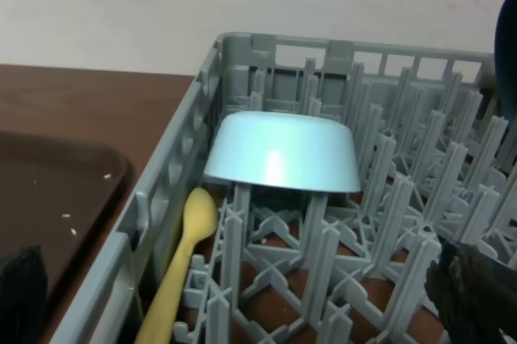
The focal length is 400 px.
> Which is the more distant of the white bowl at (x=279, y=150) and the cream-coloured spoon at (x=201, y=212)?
The cream-coloured spoon sits farther back.
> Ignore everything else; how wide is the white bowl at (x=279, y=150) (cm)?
Somewhere near 5.0 centimeters.
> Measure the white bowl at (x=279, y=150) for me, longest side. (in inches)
Estimated 3.9 inches.
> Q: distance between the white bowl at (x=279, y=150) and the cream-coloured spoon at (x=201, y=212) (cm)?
8.8 centimeters
